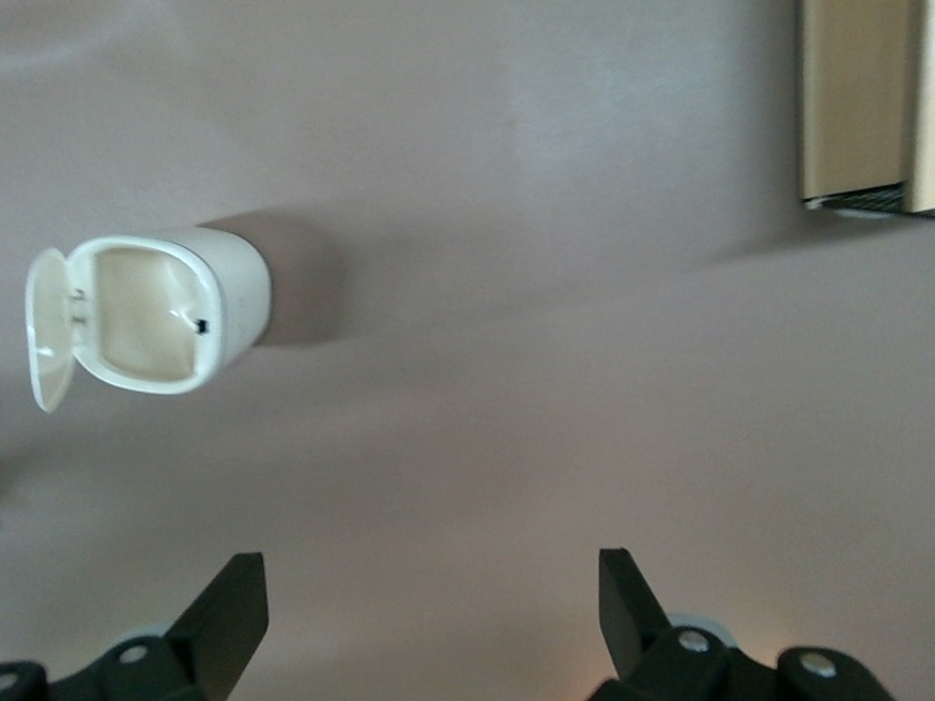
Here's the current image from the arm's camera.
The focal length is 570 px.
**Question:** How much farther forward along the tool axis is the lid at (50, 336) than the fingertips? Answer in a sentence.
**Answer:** The forward distance from the fingertips along the gripper's pointing direction to the lid at (50, 336) is 0.283 m.

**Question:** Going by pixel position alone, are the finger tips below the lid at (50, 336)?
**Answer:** Yes.

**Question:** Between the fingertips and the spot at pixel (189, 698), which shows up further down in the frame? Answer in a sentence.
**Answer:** The spot at pixel (189, 698) is further down in the frame.

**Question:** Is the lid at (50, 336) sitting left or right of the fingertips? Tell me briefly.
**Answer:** Measured against the claw, the lid at (50, 336) lies left.

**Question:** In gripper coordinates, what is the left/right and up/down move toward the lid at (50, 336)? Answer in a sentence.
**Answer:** It's 0.322 m left and 0.029 m up in the gripper's frame.

